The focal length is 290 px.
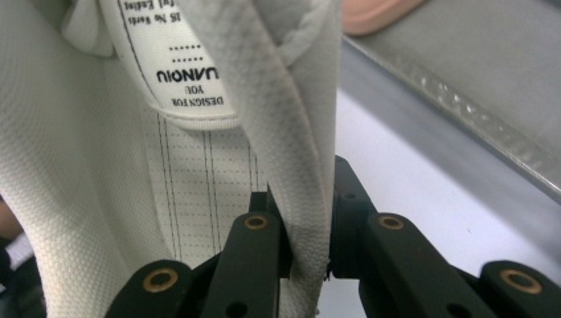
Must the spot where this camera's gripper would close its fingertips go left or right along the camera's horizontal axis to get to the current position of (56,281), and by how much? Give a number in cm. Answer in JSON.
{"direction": "left", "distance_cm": 8.2}

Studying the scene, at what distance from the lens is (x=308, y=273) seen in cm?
7.9

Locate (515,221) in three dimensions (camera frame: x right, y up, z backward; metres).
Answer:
(0.216, -0.058, -0.261)

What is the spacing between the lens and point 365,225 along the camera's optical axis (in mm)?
75

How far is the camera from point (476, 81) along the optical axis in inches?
10.71

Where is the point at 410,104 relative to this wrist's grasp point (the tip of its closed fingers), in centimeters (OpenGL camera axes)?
(12.3, 6.2, -17.7)

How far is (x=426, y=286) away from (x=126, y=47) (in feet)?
0.488

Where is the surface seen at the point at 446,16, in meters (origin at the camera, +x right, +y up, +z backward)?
(0.164, 0.140, -0.282)

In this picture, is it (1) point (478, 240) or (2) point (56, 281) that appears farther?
(1) point (478, 240)

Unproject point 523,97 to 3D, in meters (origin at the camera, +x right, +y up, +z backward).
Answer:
(0.223, 0.056, -0.261)

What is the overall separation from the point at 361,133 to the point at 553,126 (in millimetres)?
164

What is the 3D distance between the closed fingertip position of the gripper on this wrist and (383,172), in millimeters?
208

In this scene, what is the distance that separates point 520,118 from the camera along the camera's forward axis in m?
0.261

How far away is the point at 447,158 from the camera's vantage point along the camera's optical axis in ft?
0.914

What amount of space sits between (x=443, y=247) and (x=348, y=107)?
0.167 meters

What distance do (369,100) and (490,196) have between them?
145 mm

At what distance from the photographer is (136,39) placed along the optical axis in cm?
12.8

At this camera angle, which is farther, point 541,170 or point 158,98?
point 541,170

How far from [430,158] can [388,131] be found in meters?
0.048

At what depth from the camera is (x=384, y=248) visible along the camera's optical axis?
64 millimetres

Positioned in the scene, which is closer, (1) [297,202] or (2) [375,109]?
(1) [297,202]

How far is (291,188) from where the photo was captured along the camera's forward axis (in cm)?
7.0

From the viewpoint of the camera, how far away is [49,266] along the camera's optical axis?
0.304 ft

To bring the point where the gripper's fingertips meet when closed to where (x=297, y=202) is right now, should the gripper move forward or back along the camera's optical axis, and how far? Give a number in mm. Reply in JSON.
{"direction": "back", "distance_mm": 40}

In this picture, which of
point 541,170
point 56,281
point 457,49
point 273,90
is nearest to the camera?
point 273,90

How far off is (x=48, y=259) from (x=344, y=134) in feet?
0.873

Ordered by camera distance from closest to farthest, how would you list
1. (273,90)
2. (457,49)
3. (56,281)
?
(273,90) → (56,281) → (457,49)
